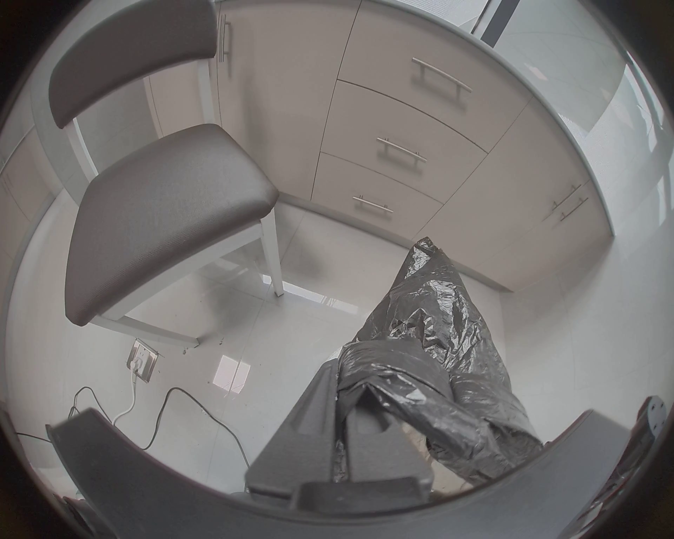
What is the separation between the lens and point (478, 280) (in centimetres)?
90.9

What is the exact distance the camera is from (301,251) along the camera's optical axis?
718 millimetres

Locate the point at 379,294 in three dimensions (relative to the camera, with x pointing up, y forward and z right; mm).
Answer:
(-98, 717, 173)

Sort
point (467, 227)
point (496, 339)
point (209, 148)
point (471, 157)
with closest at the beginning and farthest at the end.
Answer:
point (209, 148), point (471, 157), point (467, 227), point (496, 339)

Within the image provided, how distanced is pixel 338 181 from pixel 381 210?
0.192 m

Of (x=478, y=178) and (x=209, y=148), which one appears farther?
(x=478, y=178)

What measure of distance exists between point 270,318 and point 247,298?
10.9 cm

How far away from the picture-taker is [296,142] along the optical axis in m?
0.496

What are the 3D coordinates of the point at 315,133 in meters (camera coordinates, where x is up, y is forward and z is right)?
(0.406, 0.461, -0.064)

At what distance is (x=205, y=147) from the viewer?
24.9 cm

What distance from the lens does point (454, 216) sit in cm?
57.2

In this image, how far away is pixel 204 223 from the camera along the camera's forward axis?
0.188 m

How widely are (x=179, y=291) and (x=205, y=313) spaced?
5.65 inches

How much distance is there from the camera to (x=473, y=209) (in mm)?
520

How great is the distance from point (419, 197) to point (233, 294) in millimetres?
722

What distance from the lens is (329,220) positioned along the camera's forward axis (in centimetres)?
82.7

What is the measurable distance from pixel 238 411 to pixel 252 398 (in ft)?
0.205

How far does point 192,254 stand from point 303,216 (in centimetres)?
64.7

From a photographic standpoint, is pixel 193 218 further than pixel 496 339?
No

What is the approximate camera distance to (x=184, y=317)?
19.48 inches

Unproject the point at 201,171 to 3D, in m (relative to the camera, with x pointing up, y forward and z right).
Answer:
(0.150, 0.216, -0.207)

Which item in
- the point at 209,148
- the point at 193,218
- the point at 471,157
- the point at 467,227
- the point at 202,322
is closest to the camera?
the point at 193,218

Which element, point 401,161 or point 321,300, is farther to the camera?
point 321,300
